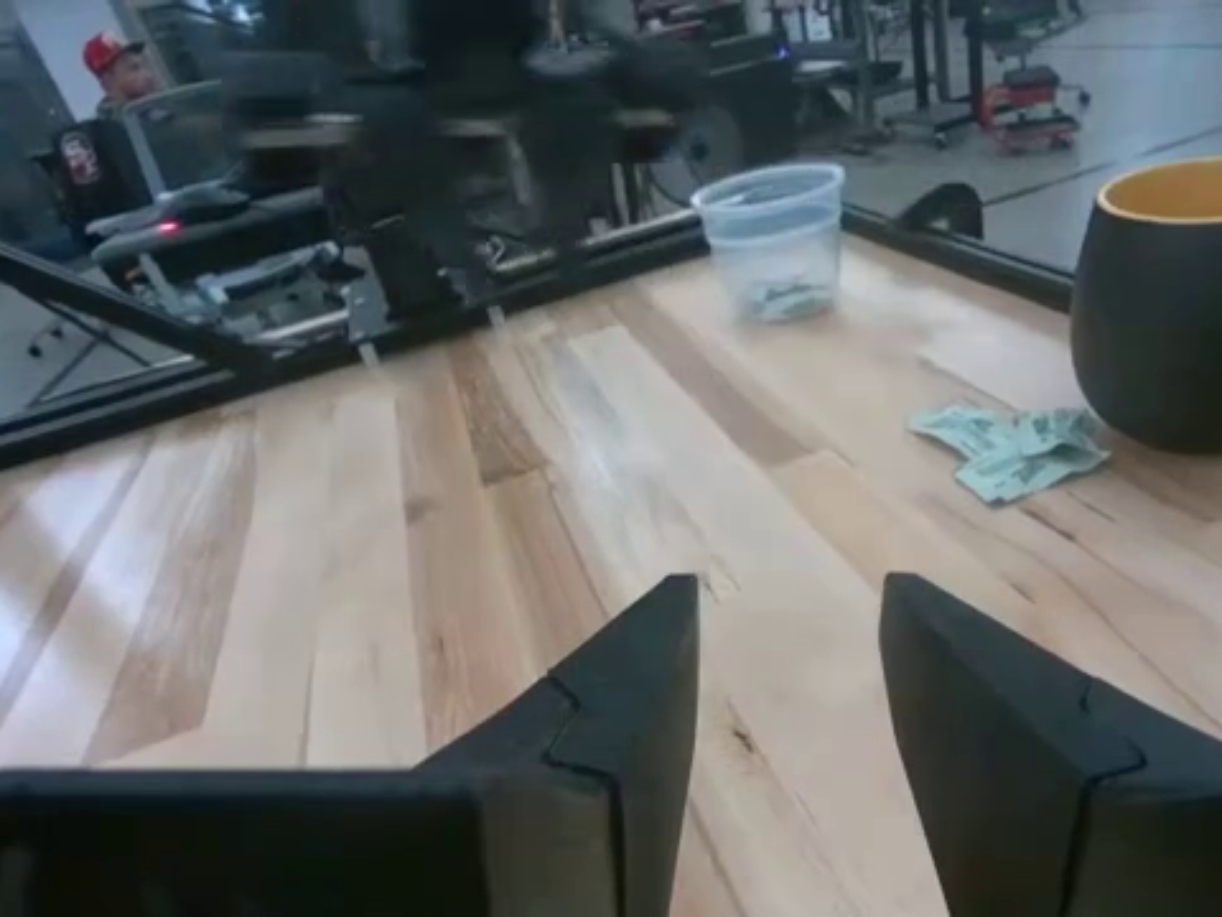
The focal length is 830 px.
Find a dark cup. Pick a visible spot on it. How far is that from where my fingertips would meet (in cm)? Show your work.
Where the fingertips would meet: at (793, 603), depth ~ 10.9 cm
Dark cup: at (1215, 294), depth ~ 30.3 cm
Ahead = object depth - fingertip depth = 30.3 - 10.9 = 19.4 cm
Right of the fingertips ~ 17.5 cm
Down from the fingertips ~ -8.1 cm
Distance = sqrt(ahead**2 + right**2 + down**2) = sqrt(19.4**2 + 17.5**2 + (-8.1)**2) = 27.4 cm
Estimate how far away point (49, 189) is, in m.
3.648
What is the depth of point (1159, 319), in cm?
31.8
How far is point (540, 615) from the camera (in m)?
0.352
